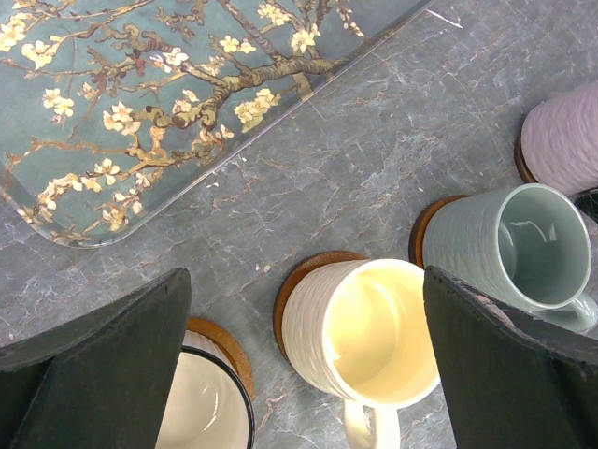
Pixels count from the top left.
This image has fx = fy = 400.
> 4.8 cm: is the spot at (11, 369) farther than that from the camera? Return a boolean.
True
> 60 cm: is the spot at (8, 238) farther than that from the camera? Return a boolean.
False
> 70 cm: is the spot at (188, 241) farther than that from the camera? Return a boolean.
False
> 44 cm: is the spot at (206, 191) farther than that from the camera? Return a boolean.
False
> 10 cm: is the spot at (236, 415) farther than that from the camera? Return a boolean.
True
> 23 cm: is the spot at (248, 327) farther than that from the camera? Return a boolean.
True
